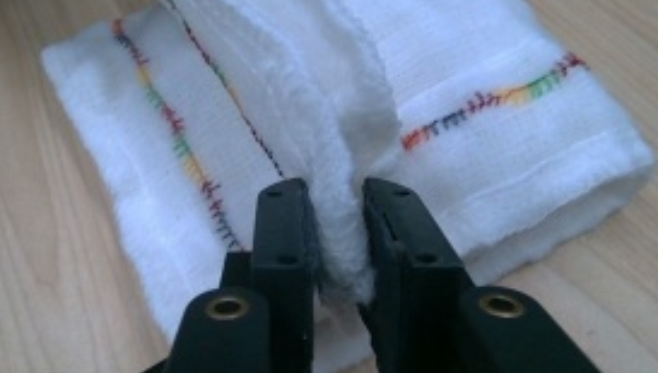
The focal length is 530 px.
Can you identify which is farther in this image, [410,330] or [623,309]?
[623,309]

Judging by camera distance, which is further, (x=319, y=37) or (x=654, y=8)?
(x=654, y=8)

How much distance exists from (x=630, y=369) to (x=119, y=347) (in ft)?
0.42

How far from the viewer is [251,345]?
0.06m

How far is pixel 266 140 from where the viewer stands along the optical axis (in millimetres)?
119

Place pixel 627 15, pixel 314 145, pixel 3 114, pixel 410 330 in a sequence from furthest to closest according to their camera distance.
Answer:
pixel 627 15
pixel 3 114
pixel 314 145
pixel 410 330

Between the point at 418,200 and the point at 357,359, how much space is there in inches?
1.86

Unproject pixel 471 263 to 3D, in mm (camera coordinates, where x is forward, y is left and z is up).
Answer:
(135, -36, -19)

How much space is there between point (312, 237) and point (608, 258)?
0.328ft

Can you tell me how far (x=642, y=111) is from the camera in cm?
17.6

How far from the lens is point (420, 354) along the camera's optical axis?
7.5 cm

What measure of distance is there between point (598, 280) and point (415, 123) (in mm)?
66

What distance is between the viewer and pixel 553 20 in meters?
0.20

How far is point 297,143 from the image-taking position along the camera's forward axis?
0.10m

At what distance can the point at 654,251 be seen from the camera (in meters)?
0.15

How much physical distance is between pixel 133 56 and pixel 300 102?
8.7cm

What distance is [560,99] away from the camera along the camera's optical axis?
13.6 cm

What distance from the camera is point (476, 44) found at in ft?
0.47

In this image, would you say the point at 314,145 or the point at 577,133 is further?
the point at 577,133

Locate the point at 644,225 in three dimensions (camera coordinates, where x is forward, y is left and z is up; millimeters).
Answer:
(155, -89, -11)

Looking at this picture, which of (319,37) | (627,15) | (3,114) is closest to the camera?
(319,37)

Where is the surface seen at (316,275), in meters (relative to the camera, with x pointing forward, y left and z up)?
(0.090, 0.002, -0.015)
